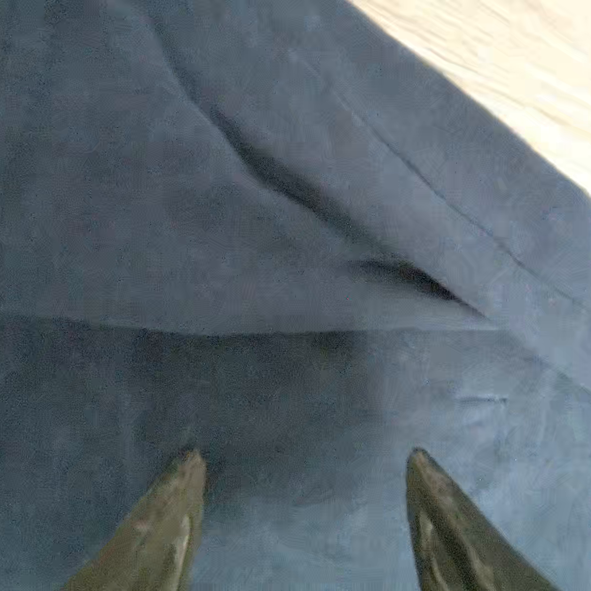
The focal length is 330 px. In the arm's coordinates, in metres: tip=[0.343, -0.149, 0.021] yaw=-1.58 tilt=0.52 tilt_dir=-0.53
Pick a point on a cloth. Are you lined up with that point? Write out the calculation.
Cloth: at (175, 224)
Where the gripper would land: (283, 460)
Gap right in the image ~ -0.032 m
Gap up in the image ~ 0.067 m
Image right, in the arm's axes = (cos(yaw), sin(yaw)) = (cos(-1.58), sin(-1.58)) = (-0.009, -1.000)
Image up, in the arm's axes = (-sin(yaw), cos(yaw)) = (1.000, -0.009)
Move = gap right * image right + gap up * image up = -0.032 * (-0.009, -1.000) + 0.067 * (1.000, -0.009) = (0.067, 0.031) m
Goal = tip + move = (0.343, -0.149) + (0.067, 0.031) = (0.410, -0.118) m
Distance to move = sqrt(0.067**2 + 0.031**2) = 0.074 m
Lined up (within 0.02 m)? 0.074 >= 0.02, so no
